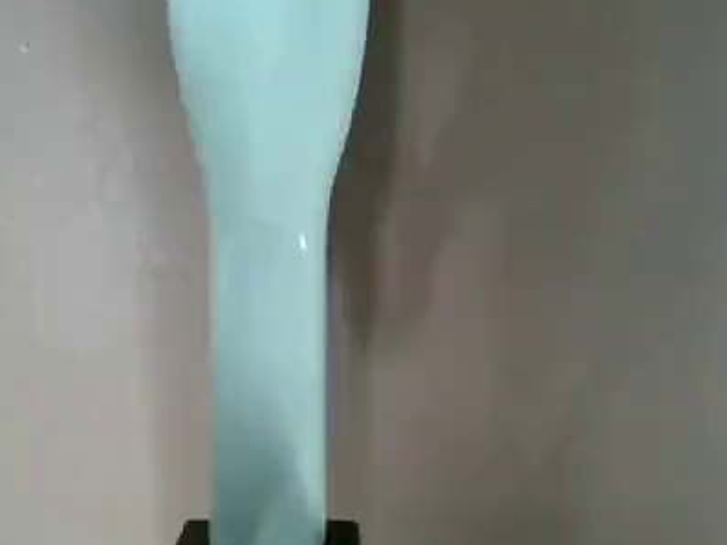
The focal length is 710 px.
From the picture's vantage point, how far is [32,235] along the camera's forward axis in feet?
0.695

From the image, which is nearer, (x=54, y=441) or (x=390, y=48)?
(x=390, y=48)

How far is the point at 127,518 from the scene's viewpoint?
0.260 m

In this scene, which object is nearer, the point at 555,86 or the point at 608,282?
the point at 555,86

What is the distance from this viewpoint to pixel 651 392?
24.7 cm

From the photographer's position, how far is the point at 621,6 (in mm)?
196

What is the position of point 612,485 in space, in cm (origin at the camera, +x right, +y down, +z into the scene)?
(9.2, 7.9, 26.4)

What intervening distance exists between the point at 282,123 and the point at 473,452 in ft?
0.519

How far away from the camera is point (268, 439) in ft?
0.465

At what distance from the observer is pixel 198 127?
0.142 metres

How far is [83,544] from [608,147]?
23.6 cm

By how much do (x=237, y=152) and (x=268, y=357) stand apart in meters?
0.041

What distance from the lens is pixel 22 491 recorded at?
9.95 inches

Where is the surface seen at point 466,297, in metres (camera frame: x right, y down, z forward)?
(0.032, 0.008, 0.229)

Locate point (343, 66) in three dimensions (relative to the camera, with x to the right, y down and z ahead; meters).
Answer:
(-0.004, -0.040, 0.144)

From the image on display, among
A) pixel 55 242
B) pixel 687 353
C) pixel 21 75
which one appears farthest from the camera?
pixel 687 353

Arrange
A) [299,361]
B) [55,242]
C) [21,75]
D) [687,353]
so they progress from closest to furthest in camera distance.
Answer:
[299,361]
[21,75]
[55,242]
[687,353]

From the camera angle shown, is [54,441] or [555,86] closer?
[555,86]

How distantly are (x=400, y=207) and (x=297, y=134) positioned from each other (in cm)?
7.8

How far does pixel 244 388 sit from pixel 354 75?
6.7cm

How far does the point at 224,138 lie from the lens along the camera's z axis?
140 mm

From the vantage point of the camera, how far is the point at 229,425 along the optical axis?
0.142 meters

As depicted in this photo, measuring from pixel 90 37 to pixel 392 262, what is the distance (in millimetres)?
107
